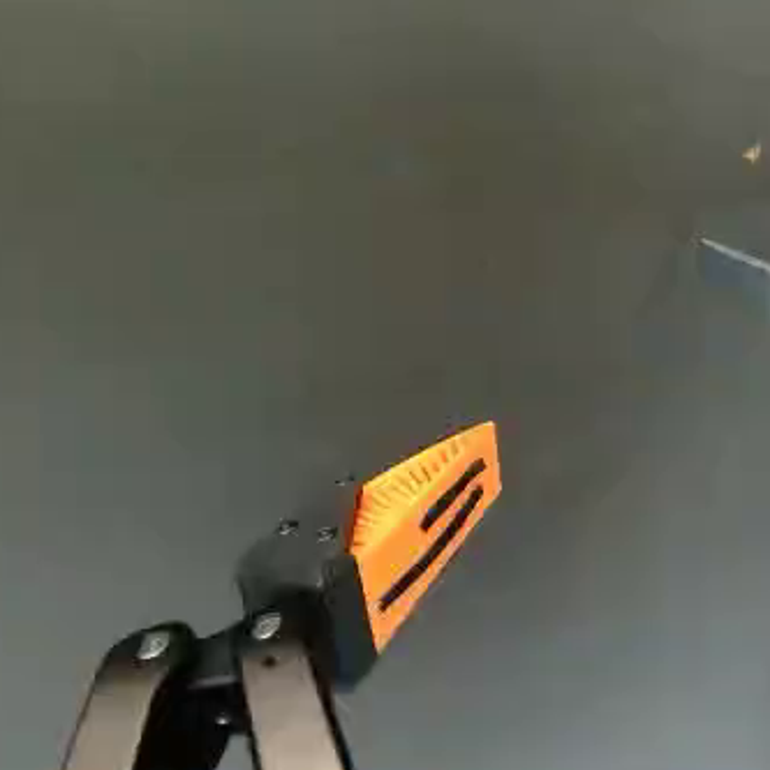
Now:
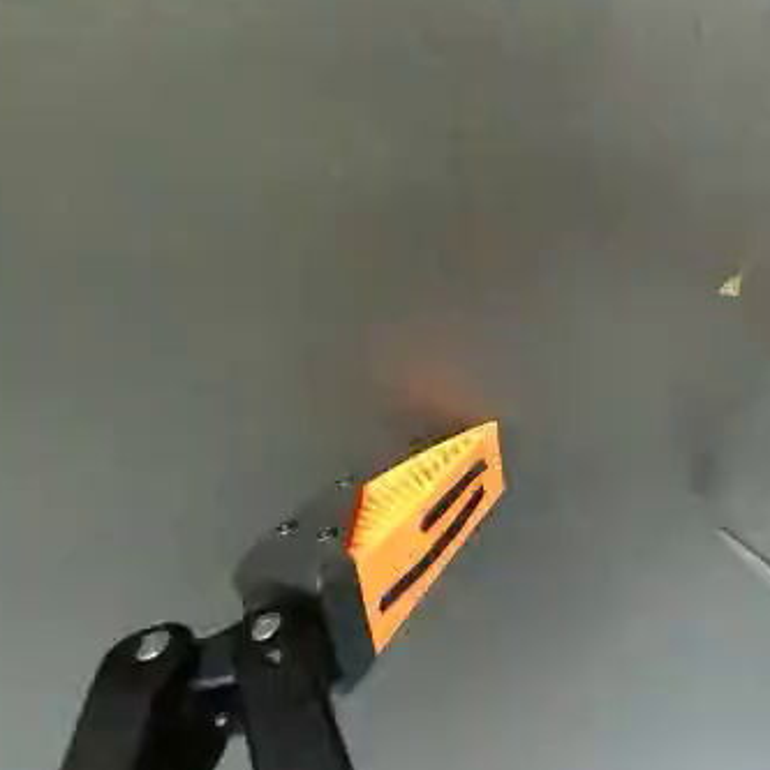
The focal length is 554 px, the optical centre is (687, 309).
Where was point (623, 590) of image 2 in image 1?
[662, 415]
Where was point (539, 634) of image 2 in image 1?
[597, 447]
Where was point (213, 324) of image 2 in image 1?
[395, 152]
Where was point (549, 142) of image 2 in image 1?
[627, 27]
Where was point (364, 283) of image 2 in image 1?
[495, 128]
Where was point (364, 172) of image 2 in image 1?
[503, 42]
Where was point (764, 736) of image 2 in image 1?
out of view
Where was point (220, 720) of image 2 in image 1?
on the gripper
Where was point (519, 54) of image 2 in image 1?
out of view
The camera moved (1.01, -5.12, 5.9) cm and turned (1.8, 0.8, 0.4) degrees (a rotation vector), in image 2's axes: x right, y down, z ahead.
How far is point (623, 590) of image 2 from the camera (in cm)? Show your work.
In image 1: (662, 415)
Lens distortion: small
Without the rotation = (662, 415) rotated by (-1.8, -0.8, -0.4) degrees = (655, 433)
Disparity in y = 433 − 590 = -157 px
Pixels from centre = 433 − 309 = 124 px
Depth = (focal length × move down − pixels from centre × move ahead) ÷ disparity = (554 × (-5.12) − 124 × 5.9) ÷ (-157) = (-2836.48 − 731.6) ÷ (-157) = -3568.08 ÷ (-157) = 22.7 cm
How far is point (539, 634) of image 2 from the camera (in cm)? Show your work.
In image 1: (597, 447)
Lens distortion: small
Without the rotation = (597, 447) rotated by (-1.8, -0.8, -0.4) degrees = (589, 467)
Disparity in y = 467 − 634 = -167 px
Pixels from centre = 467 − 309 = 158 px
Depth = (focal length × move down − pixels from centre × move ahead) ÷ disparity = (554 × (-5.12) − 158 × 5.9) ÷ (-167) = (-2836.48 − 932.2) ÷ (-167) = -3768.68 ÷ (-167) = 22.6 cm
